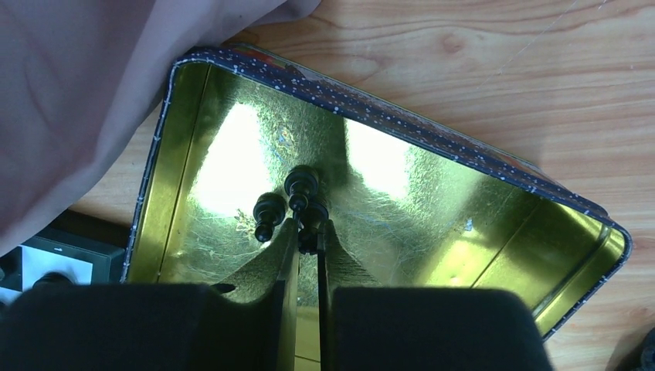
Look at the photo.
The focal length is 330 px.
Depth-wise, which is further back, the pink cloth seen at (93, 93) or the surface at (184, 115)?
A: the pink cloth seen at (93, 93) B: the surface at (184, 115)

B

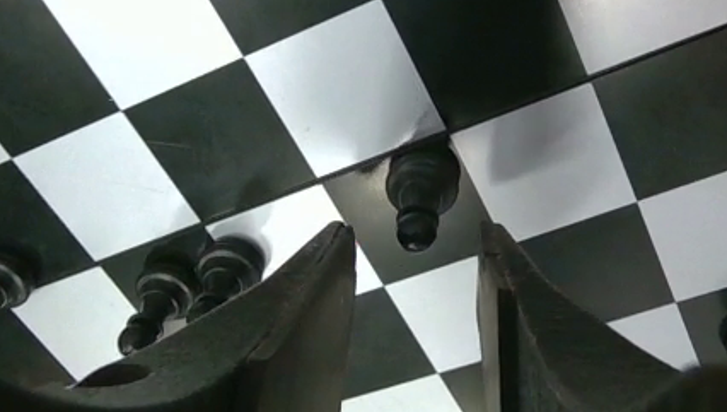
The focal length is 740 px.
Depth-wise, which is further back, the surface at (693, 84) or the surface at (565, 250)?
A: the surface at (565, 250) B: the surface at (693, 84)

A

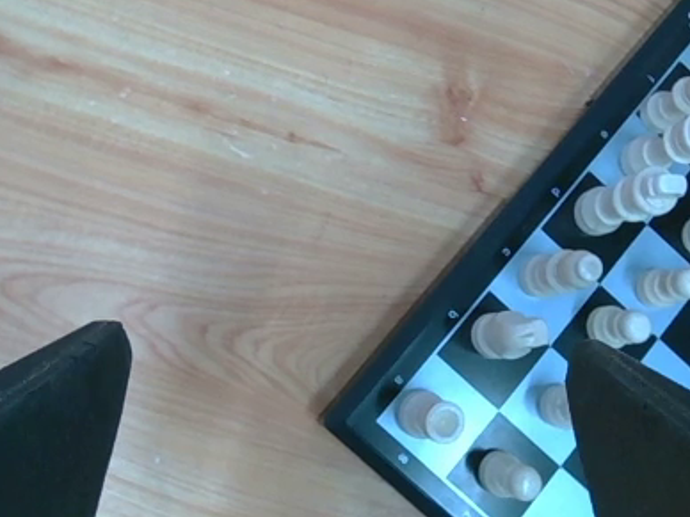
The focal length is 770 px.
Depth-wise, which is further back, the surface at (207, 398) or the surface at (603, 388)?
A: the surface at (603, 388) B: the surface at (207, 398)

B

